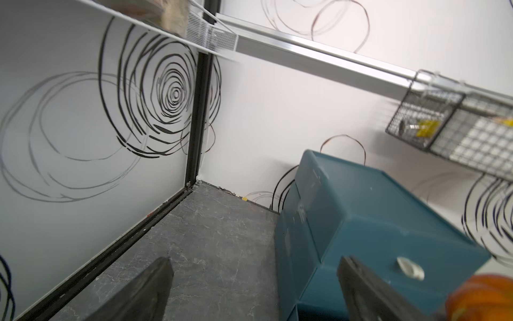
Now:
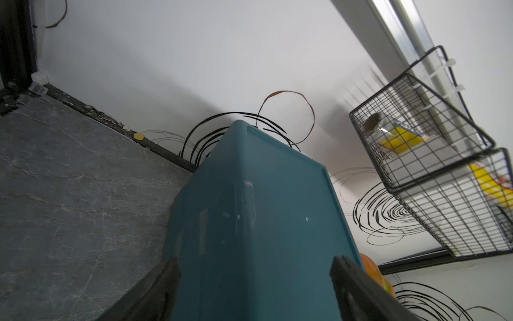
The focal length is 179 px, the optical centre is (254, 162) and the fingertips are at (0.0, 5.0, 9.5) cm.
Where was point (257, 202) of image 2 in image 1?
[328, 173]
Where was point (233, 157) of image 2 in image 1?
[308, 164]
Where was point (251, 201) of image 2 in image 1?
[324, 171]
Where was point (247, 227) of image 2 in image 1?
[326, 180]
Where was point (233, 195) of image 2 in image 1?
[314, 175]
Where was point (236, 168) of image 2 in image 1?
[312, 164]
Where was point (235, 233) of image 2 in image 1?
[320, 186]
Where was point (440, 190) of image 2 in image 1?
[470, 136]
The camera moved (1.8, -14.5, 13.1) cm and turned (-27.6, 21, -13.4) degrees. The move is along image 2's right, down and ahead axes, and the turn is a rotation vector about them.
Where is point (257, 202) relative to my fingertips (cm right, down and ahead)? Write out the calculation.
Same point in image 1: (328, 173)
Lens distortion: small
With the camera's turn undone = (328, 173) rotated by (27.6, -21, 13.4) degrees = (266, 94)
Parallax in y = 94 - 202 = -108 px
Pixels from centre = 94 - 162 = -68 px
Depth = (focal length * move down - pixels from centre * move ahead) / parallax = (179 * (-14.5) - (-68) * 13.1) / (-108) = (-2595.5 - (-890.8)) / (-108) = -1704.7 / (-108) = 15.8 cm
Right of the camera ≈ 0.3 cm
Down from the camera ≈ 3.3 cm
Offset = (right, down, depth) - fingertips = (0.3, 3.3, 15.8) - (0.0, 5.0, 9.5) = (0.3, -1.7, 6.3) cm
Would closing now pinch that exact spot? no
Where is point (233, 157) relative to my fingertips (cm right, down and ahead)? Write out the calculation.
Same point in image 1: (308, 164)
Lens distortion: small
With the camera's turn undone = (308, 164) rotated by (27.6, -21, 13.4) degrees = (251, 79)
Parallax in y = 79 - 157 = -78 px
Pixels from centre = 79 - 162 = -83 px
Depth = (focal length * move down - pixels from centre * move ahead) / parallax = (179 * (-14.5) - (-83) * 13.1) / (-78) = (-2595.5 - (-1087.3)) / (-78) = -1508.2 / (-78) = 19.3 cm
Right of the camera = (x - centre x) * depth / focal length = (233 - 254) * 19.3 / 179 = -2.3 cm
Down from the camera = (y - centre y) * depth / focal length = (157 - 162) * 19.3 / 179 = -0.5 cm
Offset = (right, down, depth) - fingertips = (-2.3, -0.5, 19.3) - (0.0, 5.0, 9.5) = (-2.3, -5.5, 9.8) cm
Would closing now pinch that exact spot? no
